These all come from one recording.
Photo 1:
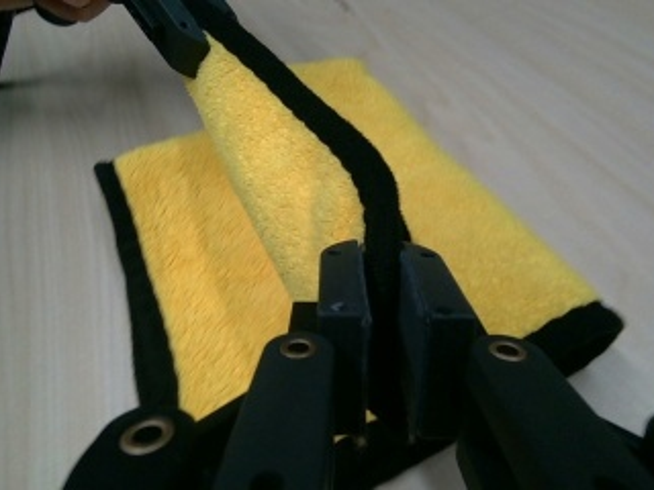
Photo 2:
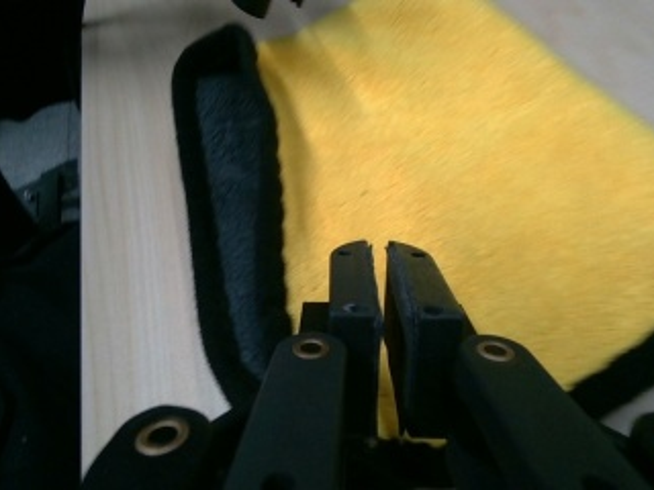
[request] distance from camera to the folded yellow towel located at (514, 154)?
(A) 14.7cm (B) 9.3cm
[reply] (A) 14.7cm
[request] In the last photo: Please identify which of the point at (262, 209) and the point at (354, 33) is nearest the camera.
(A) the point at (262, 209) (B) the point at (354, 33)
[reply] (A) the point at (262, 209)
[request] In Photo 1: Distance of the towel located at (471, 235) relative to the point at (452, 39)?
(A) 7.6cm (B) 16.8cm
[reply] (B) 16.8cm
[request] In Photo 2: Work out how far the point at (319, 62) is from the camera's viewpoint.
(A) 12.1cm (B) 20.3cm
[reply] (B) 20.3cm
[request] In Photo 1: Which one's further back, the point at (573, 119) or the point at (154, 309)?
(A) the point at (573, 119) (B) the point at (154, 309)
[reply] (A) the point at (573, 119)
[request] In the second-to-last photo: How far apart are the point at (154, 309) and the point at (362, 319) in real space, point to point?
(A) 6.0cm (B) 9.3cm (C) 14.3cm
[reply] (C) 14.3cm
